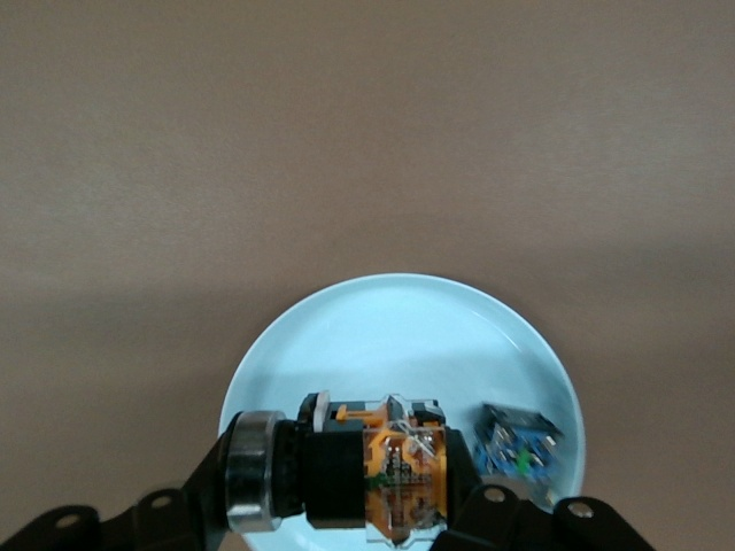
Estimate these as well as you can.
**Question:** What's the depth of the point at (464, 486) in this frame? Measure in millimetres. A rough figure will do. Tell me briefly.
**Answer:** Its depth is about 119 mm.

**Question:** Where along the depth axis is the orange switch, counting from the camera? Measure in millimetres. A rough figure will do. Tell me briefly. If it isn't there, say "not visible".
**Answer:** Around 126 mm.

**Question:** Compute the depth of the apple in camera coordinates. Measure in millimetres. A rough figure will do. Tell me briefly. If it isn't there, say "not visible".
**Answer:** not visible

